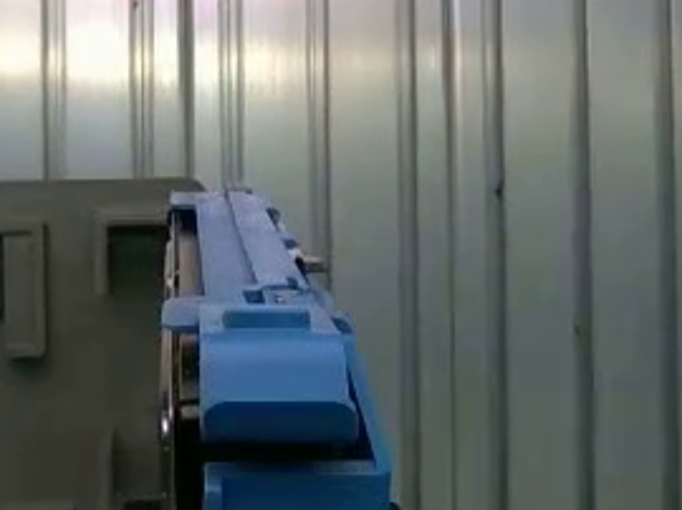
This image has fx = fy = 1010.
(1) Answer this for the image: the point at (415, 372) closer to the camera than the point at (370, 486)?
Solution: no
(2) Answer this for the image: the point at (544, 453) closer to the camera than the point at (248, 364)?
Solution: no
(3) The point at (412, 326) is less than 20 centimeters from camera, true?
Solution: no
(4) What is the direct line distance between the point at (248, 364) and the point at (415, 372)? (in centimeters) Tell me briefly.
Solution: Around 36.5 centimeters.
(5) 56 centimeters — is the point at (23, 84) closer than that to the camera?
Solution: yes
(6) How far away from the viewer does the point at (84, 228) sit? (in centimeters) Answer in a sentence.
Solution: I'd say 43.1 centimeters.
